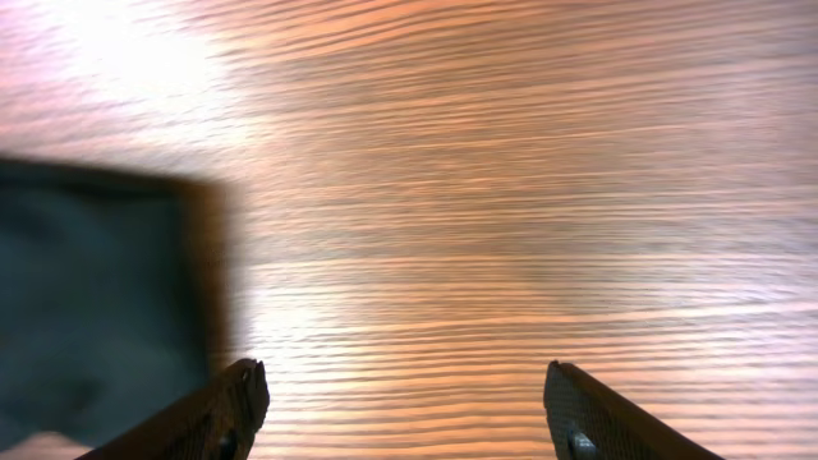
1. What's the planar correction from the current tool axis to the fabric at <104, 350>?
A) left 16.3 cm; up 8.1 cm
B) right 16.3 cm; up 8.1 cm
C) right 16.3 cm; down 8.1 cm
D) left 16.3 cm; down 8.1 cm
D
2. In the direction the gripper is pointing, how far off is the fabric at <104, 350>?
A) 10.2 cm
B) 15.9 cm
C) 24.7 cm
A
